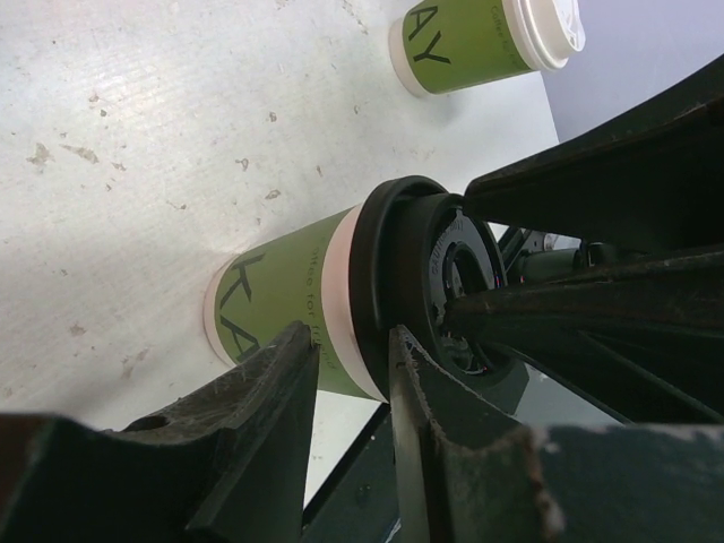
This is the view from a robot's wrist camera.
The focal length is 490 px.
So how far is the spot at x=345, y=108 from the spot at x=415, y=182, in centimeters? roughly 17.4 centimeters
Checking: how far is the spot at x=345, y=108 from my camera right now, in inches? roughly 12.9 inches
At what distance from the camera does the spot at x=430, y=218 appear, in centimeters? roughly 15.7 centimeters
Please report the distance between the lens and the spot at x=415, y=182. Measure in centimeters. roughly 17.4 centimeters
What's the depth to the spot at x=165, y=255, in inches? roughly 8.8 inches
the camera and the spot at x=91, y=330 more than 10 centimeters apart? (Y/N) Y
